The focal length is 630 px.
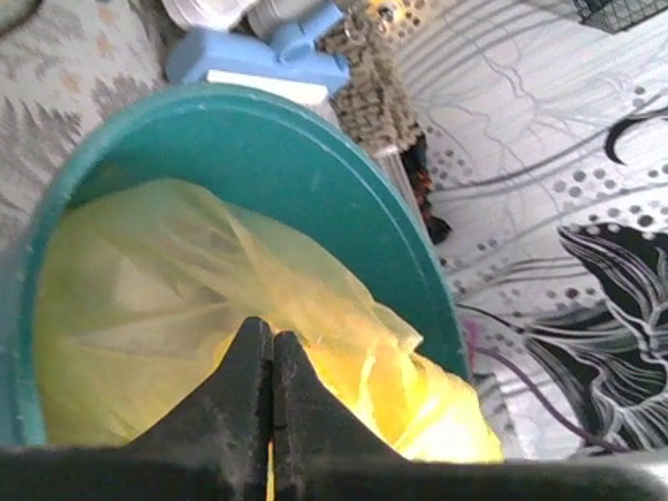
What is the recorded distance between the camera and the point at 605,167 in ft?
2.681

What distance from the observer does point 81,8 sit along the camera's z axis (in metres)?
0.568

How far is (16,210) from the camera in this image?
0.463 m

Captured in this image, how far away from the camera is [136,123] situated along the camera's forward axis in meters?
0.230

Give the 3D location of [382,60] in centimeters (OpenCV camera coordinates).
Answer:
(6.1, -24.6, 83.0)

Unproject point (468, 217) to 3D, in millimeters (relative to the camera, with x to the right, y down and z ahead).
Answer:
(194, -48, 936)

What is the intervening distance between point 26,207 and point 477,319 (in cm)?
67.3

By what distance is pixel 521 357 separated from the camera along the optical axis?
917mm

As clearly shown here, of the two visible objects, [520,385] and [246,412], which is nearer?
[246,412]

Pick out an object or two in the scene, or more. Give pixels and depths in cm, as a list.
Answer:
- patterned wall [667, 201]: 78.0 cm

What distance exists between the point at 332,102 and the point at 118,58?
314mm

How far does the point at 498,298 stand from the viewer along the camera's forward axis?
0.927 m

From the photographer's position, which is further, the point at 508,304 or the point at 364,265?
the point at 508,304

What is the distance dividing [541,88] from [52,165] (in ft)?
2.063

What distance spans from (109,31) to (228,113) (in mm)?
377

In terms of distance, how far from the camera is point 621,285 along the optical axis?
824 millimetres

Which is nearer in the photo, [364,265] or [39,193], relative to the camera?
[364,265]

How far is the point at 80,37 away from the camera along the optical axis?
558 mm
